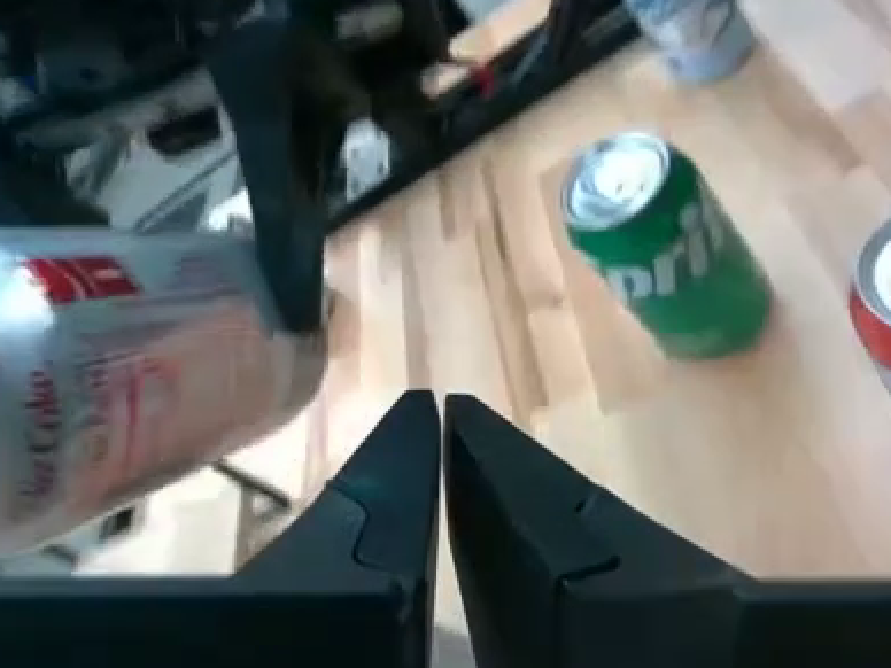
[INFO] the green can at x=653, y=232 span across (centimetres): 6
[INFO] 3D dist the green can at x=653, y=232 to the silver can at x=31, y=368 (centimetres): 27
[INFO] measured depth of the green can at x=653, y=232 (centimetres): 33
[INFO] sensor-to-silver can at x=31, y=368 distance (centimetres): 13
